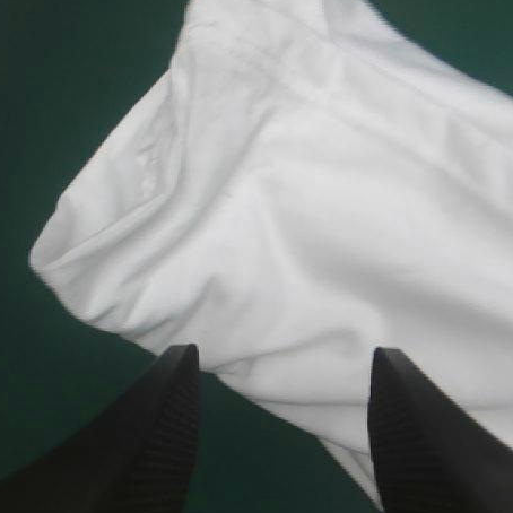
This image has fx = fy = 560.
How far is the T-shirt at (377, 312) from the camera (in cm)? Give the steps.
Actual size ≈ 16.1 cm
Endpoints: (306, 430), (510, 97)
Size in pixels = √((510 - 306)² + (430 - 97)²) = 391 px
Distance = focal length · actual size / size in pixels = 560 · 16.1 / 391 = 23.1 cm
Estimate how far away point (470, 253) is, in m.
0.216
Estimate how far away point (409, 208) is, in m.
0.228
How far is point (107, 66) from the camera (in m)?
0.328
